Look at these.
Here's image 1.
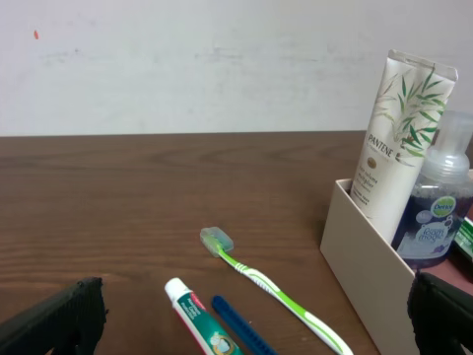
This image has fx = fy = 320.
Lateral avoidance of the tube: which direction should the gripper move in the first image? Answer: Left.
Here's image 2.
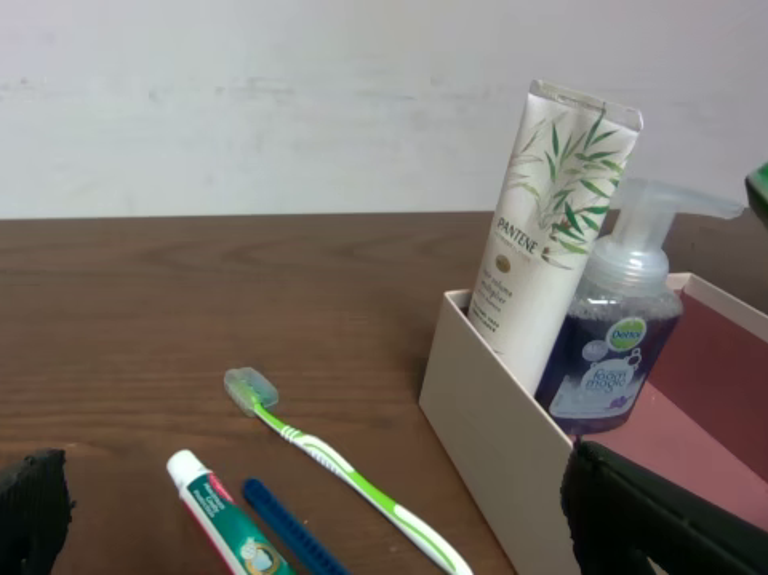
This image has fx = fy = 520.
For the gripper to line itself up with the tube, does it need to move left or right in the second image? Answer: Left.
